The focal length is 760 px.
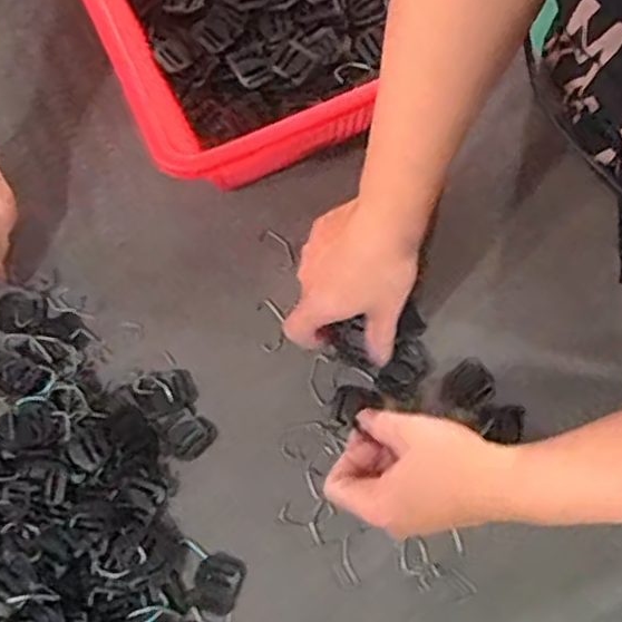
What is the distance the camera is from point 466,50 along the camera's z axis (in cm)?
37.4

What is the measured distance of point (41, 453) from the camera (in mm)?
551

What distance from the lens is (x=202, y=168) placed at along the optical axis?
1.593 ft

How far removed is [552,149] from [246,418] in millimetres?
319

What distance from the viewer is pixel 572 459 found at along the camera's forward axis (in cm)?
38.4

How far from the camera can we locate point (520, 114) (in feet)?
1.941

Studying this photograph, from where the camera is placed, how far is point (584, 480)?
37.8 centimetres

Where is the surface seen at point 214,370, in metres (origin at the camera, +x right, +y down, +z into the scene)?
(-0.068, 0.044, 0.571)

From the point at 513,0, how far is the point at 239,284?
0.989 ft

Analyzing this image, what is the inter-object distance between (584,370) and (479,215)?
14.8 centimetres

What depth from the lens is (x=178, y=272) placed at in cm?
59.1

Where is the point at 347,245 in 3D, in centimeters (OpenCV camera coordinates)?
(2.5, -4.1, 47.5)

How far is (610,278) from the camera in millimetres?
543

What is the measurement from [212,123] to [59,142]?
0.408 feet

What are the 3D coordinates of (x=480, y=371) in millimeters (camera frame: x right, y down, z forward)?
(128, 44, 549)

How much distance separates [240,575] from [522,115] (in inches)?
16.09

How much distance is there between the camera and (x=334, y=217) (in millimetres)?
509

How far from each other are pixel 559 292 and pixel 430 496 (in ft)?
0.700
